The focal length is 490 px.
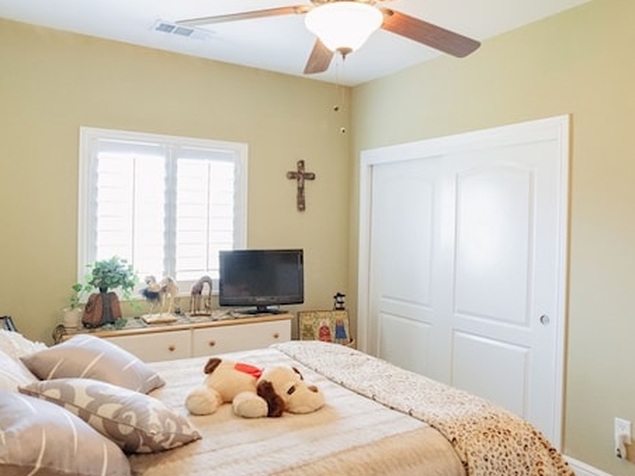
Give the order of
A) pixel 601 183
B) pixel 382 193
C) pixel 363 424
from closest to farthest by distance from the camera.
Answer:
1. pixel 363 424
2. pixel 601 183
3. pixel 382 193

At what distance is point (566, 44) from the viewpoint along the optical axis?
9.55 ft

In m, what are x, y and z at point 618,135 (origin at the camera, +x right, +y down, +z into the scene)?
(1.61, -0.55, 2.68)

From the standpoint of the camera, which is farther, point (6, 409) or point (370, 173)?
point (370, 173)

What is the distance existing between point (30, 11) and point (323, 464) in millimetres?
3115

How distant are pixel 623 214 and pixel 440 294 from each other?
4.59 feet

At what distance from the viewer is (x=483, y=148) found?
340 centimetres

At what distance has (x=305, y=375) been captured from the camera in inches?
91.0

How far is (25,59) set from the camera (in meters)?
3.17

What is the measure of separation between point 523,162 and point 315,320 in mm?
2006

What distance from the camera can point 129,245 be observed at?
3573 mm

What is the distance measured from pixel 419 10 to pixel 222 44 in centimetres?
141

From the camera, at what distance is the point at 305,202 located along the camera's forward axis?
4370mm

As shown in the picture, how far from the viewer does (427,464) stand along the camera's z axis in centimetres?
160

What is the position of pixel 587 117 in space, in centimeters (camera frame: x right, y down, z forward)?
(152, -68, 282)

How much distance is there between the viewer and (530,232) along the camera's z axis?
10.4ft

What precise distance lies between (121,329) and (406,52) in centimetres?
279

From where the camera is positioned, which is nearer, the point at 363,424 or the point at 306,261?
the point at 363,424

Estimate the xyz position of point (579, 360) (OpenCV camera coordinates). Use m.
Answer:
(1.49, 0.69, 2.89)

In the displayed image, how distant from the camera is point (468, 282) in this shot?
139 inches

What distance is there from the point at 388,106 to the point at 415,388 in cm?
270

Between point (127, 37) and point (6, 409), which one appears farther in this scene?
point (127, 37)

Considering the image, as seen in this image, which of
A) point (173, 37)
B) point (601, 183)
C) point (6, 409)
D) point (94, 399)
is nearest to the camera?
point (6, 409)
